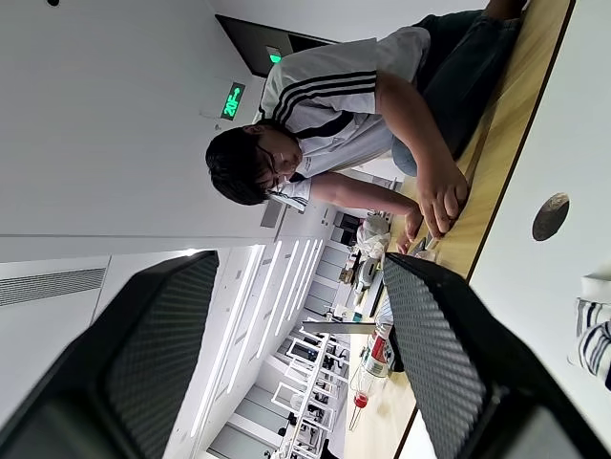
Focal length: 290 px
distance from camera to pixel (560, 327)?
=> ~226 millimeters
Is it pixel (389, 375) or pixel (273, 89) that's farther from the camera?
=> Pixel (273, 89)
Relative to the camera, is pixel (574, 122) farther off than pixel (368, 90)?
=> No
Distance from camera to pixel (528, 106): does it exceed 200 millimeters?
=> Yes
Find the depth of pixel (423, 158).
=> ~633 millimeters
